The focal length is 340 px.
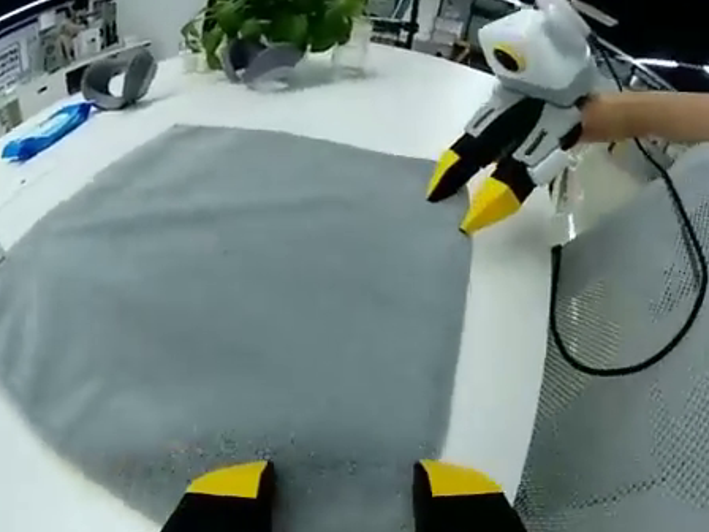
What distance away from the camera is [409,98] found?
0.573m

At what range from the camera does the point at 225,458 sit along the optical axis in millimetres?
117

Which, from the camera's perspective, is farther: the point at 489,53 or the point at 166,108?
the point at 166,108

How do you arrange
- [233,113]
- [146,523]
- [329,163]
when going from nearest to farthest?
1. [146,523]
2. [329,163]
3. [233,113]

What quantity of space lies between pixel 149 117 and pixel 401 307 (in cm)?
47.4

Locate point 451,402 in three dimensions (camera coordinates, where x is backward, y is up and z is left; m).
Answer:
(-0.153, -0.068, -0.049)

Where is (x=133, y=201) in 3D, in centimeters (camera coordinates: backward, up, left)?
(-23.8, 6.1, 18.7)

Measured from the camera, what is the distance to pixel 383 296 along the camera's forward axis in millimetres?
196

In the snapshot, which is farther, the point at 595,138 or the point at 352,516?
the point at 595,138

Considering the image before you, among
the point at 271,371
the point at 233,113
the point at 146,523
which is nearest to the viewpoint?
the point at 146,523

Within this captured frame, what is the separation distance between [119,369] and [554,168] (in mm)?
301

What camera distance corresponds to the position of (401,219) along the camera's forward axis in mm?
258

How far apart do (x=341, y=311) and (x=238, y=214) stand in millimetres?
112

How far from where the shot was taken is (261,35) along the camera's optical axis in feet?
1.671

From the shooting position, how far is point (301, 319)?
0.175m

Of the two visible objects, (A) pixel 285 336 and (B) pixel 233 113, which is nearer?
(A) pixel 285 336

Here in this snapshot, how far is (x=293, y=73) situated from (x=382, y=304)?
64.5 centimetres

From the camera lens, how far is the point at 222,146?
320mm

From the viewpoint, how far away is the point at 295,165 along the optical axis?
29.8 cm

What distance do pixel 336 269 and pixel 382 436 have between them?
0.341 ft

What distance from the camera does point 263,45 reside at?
533 mm

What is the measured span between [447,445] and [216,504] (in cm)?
10.8

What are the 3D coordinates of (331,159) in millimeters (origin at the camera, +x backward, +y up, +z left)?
(-317, 105, 22)
